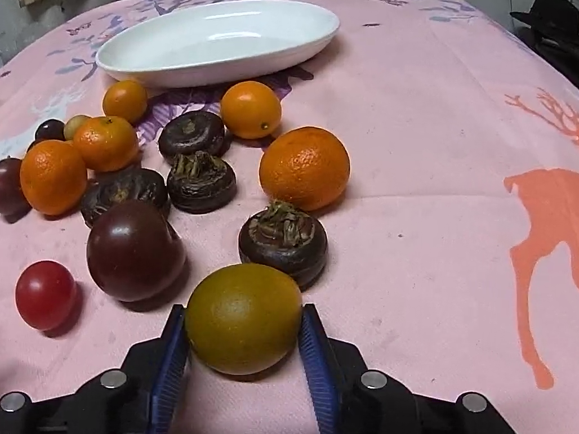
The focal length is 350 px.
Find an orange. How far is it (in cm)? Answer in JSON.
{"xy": [303, 170], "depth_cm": 15.0}
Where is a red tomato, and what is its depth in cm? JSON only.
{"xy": [47, 286], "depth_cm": 12.9}
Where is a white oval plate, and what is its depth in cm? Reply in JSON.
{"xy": [228, 40], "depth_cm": 35.9}
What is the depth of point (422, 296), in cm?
12.4
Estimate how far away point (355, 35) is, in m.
0.336
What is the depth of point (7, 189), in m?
0.184
